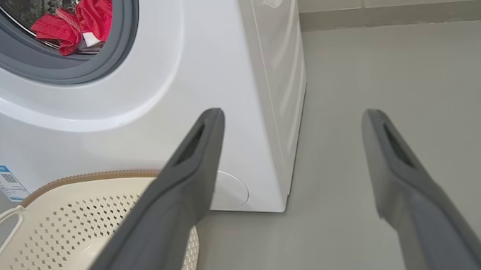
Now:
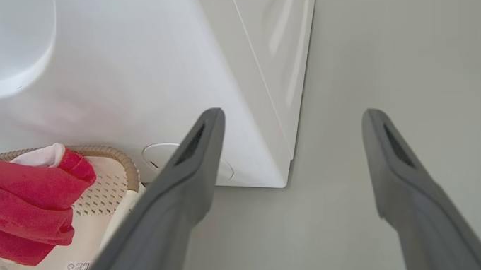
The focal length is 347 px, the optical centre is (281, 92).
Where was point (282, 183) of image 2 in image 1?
[282, 209]
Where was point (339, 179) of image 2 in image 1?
[323, 210]
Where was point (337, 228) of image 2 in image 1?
[321, 242]
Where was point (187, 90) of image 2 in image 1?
[234, 128]
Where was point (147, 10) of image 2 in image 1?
[225, 79]
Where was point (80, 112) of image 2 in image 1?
[155, 143]
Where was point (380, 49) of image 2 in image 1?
[354, 122]
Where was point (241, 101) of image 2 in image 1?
[265, 137]
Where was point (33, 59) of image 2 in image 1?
[136, 105]
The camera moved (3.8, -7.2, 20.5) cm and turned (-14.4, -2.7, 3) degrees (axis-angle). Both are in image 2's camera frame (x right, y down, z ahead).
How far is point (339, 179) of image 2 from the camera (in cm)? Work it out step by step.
In image 1: (323, 210)
Lens distortion: small
Corrected for the turn = (323, 210) rotated by (14.4, 2.7, -3) degrees = (341, 116)
Disparity in y = 116 − 179 = -63 px
Pixels from centre = 116 − 92 = 24 px
Depth = (focal length × move down − pixels from centre × move ahead) ÷ disparity = (347 × (-7.2) − 24 × 20.5) ÷ (-63) = (-2498.4 − 492) ÷ (-63) = -2990.4 ÷ (-63) = 47.5 cm
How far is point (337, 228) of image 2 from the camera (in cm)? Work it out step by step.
In image 1: (321, 242)
Lens distortion: small
Corrected for the turn = (321, 242) rotated by (14.4, 2.7, -3) degrees = (339, 145)
Disparity in y = 145 − 228 = -83 px
Pixels from centre = 145 − 92 = 53 px
Depth = (focal length × move down − pixels from centre × move ahead) ÷ disparity = (347 × (-7.2) − 53 × 20.5) ÷ (-83) = (-2498.4 − 1086.5) ÷ (-83) = -3584.9 ÷ (-83) = 43.2 cm
